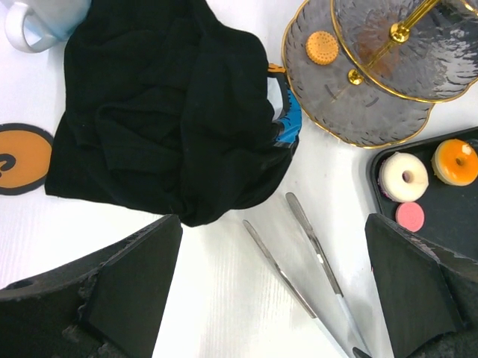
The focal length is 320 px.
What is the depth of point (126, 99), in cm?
36.2
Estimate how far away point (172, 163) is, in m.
0.35
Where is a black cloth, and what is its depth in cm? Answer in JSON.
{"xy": [165, 149], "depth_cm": 34.9}
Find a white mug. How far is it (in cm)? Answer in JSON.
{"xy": [51, 18], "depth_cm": 34.4}
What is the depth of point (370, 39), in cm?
34.7
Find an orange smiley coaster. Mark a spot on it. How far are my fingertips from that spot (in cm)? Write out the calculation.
Where the fingertips would meet: pixel (272, 220), depth ≈ 14.9 cm
Orange smiley coaster: pixel (9, 152), depth ≈ 35.8 cm
Ahead = object depth - fingertip depth = 35.8 - 14.9 = 20.9 cm
Right of the fingertips ≈ -29.9 cm
Down from the fingertips ≈ -5.0 cm
Total distance = sqrt(ahead^2 + right^2 + down^2) = sqrt(20.9^2 + (-29.9)^2 + (-5.0)^2) = 36.8 cm
